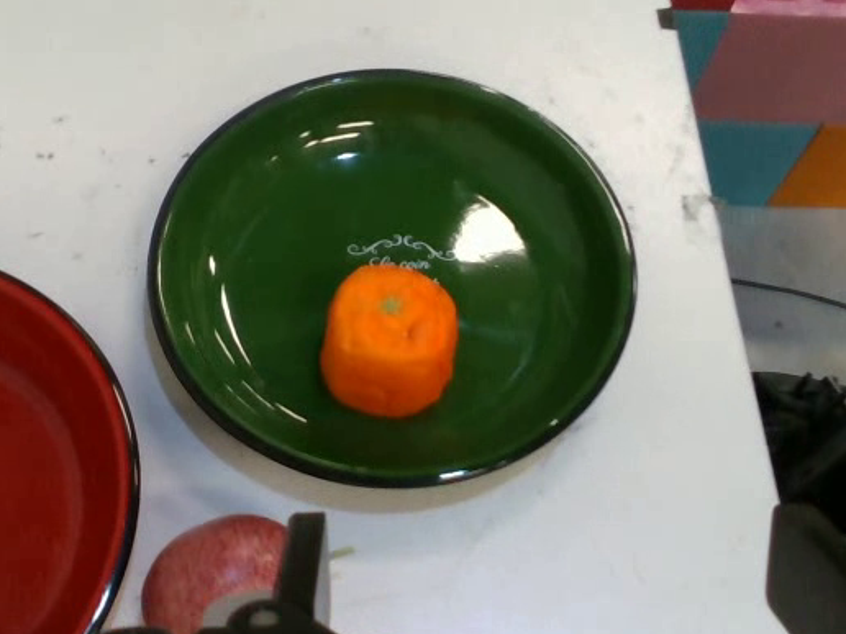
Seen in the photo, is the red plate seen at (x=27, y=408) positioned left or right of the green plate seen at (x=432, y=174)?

left

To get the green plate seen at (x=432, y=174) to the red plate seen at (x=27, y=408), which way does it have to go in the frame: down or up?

down

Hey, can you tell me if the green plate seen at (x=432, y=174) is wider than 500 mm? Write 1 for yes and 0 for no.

0

